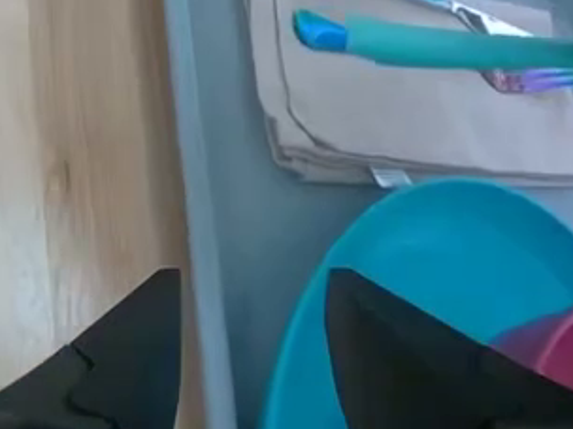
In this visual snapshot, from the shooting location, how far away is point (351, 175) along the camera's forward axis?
28.9 cm

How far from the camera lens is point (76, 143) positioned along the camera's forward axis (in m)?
0.225

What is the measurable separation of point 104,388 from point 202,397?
17.5 cm

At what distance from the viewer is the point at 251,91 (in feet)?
0.908

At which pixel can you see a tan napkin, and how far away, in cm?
(419, 108), 32.9 cm

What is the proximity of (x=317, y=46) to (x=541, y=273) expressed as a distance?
0.532 ft

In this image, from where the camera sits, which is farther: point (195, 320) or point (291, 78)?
point (291, 78)

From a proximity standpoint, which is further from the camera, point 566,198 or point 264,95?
point 566,198

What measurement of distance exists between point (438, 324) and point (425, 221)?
209mm

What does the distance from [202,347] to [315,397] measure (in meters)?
0.060

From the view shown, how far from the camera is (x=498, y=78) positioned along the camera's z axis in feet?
1.237

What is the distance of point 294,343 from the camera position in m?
0.233

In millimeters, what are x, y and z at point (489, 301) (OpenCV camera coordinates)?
(97, 42, 319)

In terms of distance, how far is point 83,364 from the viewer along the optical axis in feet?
0.222

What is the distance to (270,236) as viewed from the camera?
0.264 metres

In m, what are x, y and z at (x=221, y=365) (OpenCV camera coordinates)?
(-0.023, 0.052, 0.214)

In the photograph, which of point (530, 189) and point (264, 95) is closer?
point (264, 95)

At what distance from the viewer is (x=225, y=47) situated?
27.4cm
